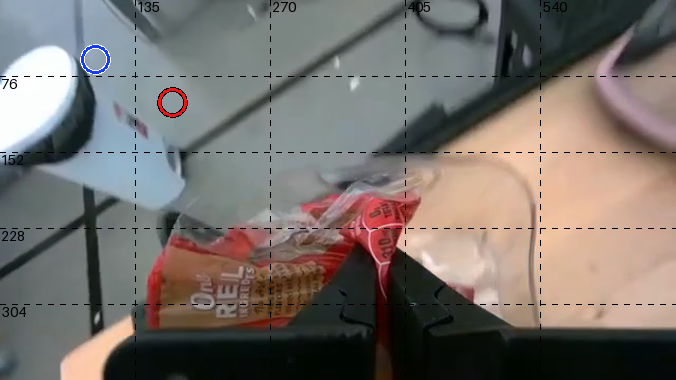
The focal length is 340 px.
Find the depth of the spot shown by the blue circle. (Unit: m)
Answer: Looks like 2.35 m.
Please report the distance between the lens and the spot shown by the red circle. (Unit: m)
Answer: Somewhere near 1.87 m.
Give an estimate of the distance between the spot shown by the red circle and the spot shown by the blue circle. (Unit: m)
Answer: Estimated: 1.02 m.
